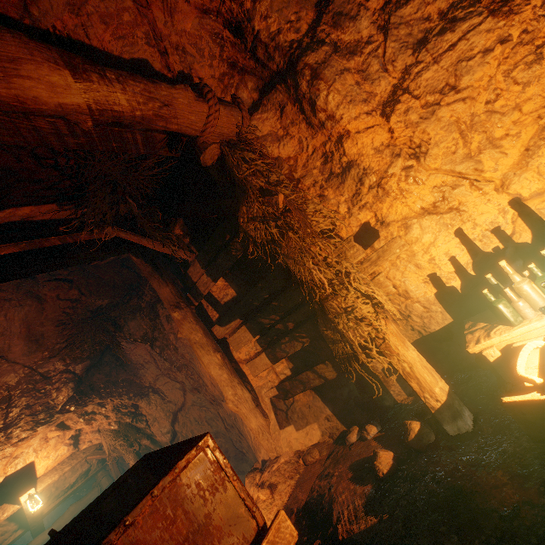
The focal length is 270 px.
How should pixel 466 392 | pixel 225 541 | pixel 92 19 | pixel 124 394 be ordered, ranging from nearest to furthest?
pixel 225 541 < pixel 92 19 < pixel 466 392 < pixel 124 394

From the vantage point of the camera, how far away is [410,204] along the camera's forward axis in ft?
8.80

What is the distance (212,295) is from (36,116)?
9.91 feet

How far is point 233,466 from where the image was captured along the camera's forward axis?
22.1ft

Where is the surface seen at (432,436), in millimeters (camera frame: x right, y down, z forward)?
(1534, 1574, 2617)

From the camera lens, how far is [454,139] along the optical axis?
2467mm

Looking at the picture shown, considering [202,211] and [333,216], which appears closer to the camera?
[333,216]

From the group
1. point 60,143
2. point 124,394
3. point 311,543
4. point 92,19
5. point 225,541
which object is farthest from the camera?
point 124,394

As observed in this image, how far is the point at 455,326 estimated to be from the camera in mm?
3029

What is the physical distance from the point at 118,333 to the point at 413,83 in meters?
6.58

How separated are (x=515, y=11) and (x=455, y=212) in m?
1.48

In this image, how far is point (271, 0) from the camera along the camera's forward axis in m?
2.23

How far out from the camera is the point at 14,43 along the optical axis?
1412 mm

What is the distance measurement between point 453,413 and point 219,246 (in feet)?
10.8

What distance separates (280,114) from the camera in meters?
2.97

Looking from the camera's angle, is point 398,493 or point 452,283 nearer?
point 398,493

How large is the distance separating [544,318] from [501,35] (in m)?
2.13

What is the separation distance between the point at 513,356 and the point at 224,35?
12.4 feet

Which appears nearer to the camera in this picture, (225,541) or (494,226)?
(225,541)

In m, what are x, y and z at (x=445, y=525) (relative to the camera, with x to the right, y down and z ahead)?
(1.16, 1.70, 1.83)

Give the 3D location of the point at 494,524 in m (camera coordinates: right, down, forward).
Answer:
(1.33, 1.51, 1.64)

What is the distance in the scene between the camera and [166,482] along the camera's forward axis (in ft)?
5.21

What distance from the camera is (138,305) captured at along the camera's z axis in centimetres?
601
